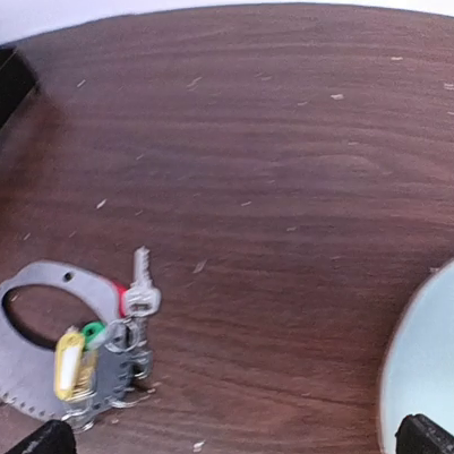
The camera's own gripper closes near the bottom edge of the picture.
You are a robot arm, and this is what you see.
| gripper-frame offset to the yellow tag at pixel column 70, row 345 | Left: 4 in / down: 3 in / forward: 5 in. |
